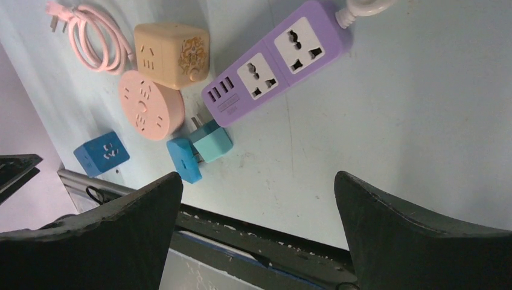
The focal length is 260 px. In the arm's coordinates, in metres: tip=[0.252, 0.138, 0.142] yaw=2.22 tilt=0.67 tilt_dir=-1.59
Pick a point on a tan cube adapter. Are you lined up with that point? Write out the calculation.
Tan cube adapter: at (171, 43)
Going straight down, the gripper lands at: (332, 107)
Error right in the picture ≈ -0.141 m
Error up in the picture ≈ 0.057 m
Picture right, in the arm's axes = (cos(yaw), sin(yaw)) = (cos(2.22), sin(2.22)) = (-0.605, 0.797)
Picture up, in the arm's axes = (-sin(yaw), cos(yaw)) = (-0.797, -0.605)
Move = error right * picture right + error up * picture up = -0.141 * (-0.605, 0.797) + 0.057 * (-0.797, -0.605) = (0.040, -0.147) m
Target = tip + move = (0.252, 0.138) + (0.040, -0.147) = (0.292, -0.009) m
Distance to move = sqrt(0.040^2 + (-0.147)^2) = 0.152 m
Lined up (within 0.02 m)? 0.152 >= 0.02, so no
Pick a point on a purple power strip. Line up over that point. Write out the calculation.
Purple power strip: at (308, 40)
Going straight down, the gripper lands at: (332, 107)
Error right in the picture ≈ -0.016 m
Error up in the picture ≈ 0.063 m
Picture right, in the arm's axes = (cos(yaw), sin(yaw)) = (cos(2.22), sin(2.22)) = (-0.605, 0.797)
Picture up, in the arm's axes = (-sin(yaw), cos(yaw)) = (-0.797, -0.605)
Move = error right * picture right + error up * picture up = -0.016 * (-0.605, 0.797) + 0.063 * (-0.797, -0.605) = (-0.041, -0.051) m
Target = tip + move = (0.252, 0.138) + (-0.041, -0.051) = (0.211, 0.087) m
Distance to move = sqrt((-0.041)^2 + (-0.051)^2) = 0.065 m
Lined up to begin with (within 0.02 m)? 0.065 >= 0.02, so no
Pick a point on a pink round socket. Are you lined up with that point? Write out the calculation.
Pink round socket: at (151, 102)
Going straight down, the gripper lands at: (332, 107)
Error right in the picture ≈ -0.225 m
Error up in the picture ≈ -0.022 m
Picture right, in the arm's axes = (cos(yaw), sin(yaw)) = (cos(2.22), sin(2.22)) = (-0.605, 0.797)
Picture up, in the arm's axes = (-sin(yaw), cos(yaw)) = (-0.797, -0.605)
Move = error right * picture right + error up * picture up = -0.225 * (-0.605, 0.797) + (-0.022) * (-0.797, -0.605) = (0.154, -0.166) m
Target = tip + move = (0.252, 0.138) + (0.154, -0.166) = (0.406, -0.028) m
Distance to move = sqrt(0.154^2 + (-0.166)^2) = 0.226 m
Lined up (within 0.02 m)? 0.226 >= 0.02, so no
